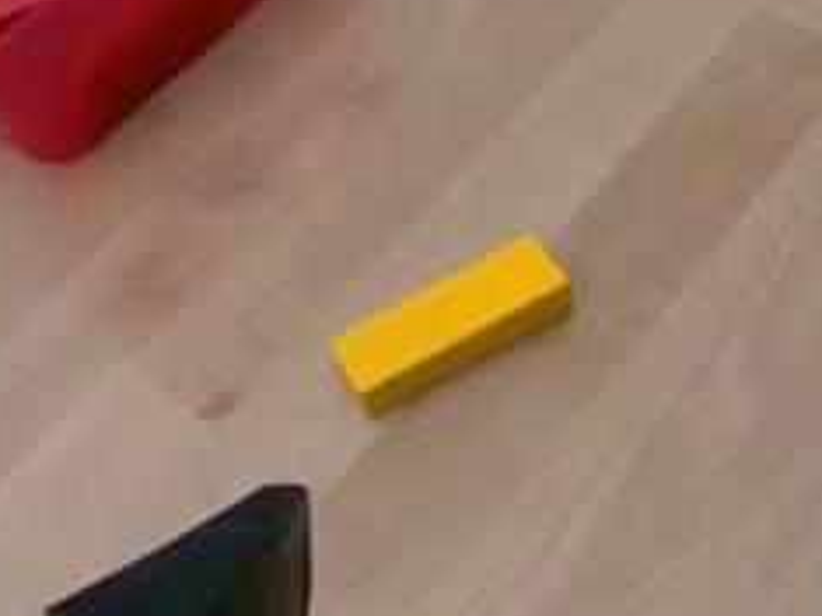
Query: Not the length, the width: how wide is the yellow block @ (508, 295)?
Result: 2.8 cm
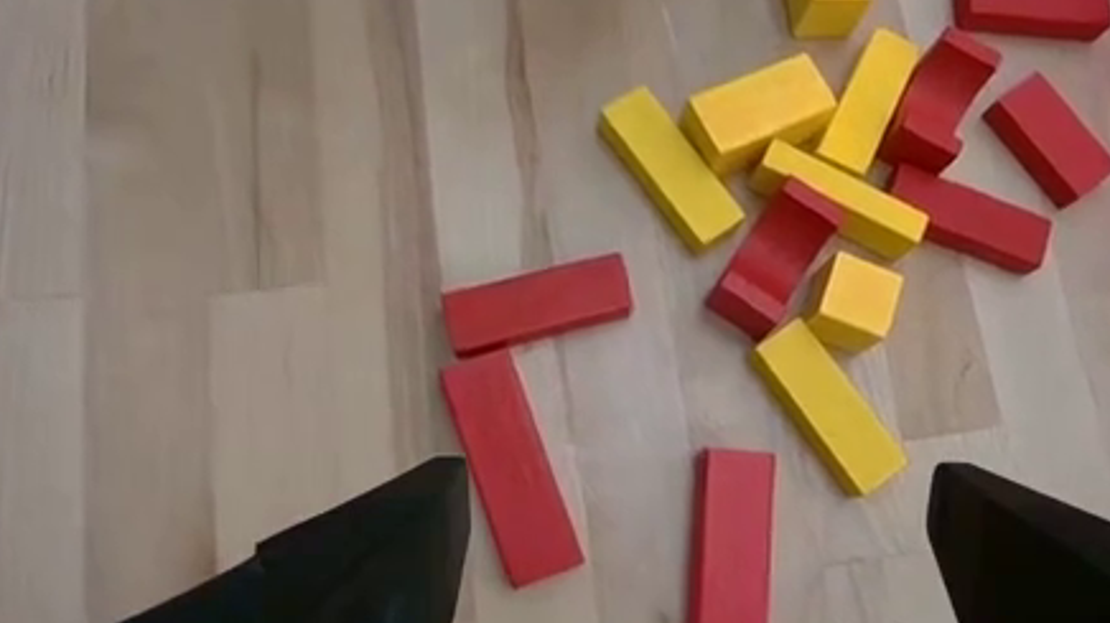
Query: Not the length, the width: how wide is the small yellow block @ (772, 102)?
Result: 3.0 cm
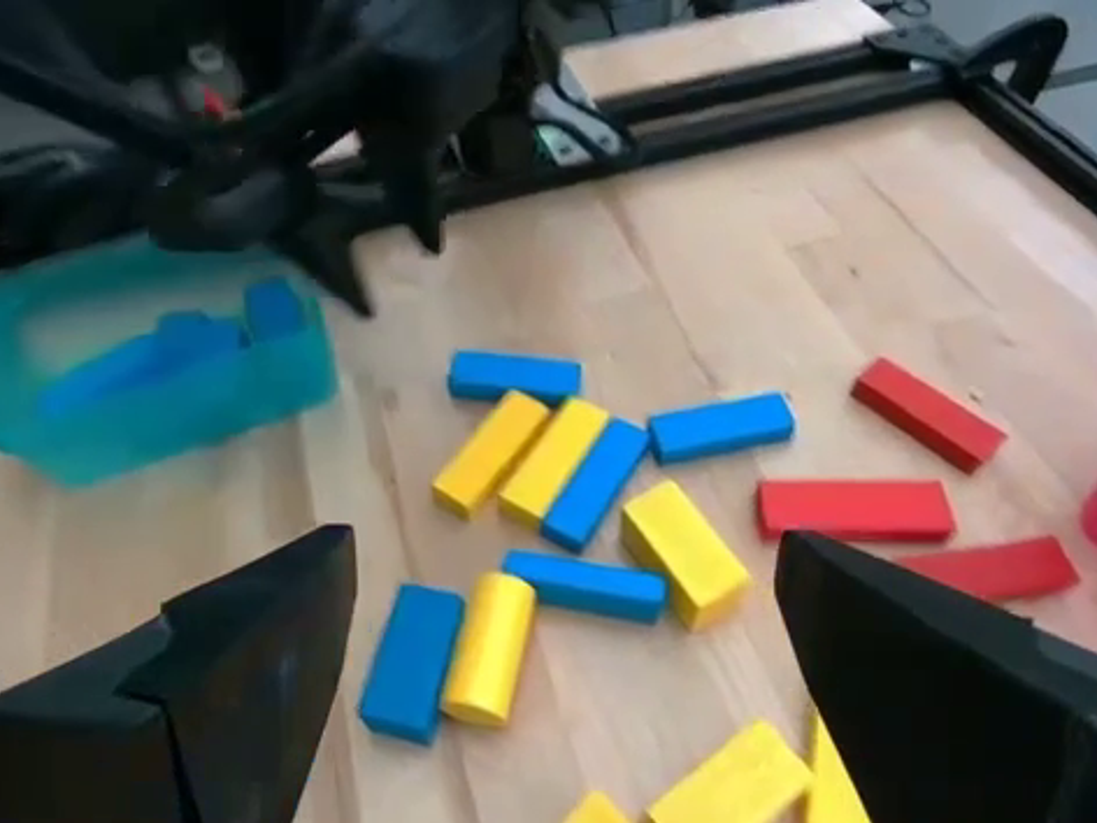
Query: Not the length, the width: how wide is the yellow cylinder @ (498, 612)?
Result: 2.8 cm
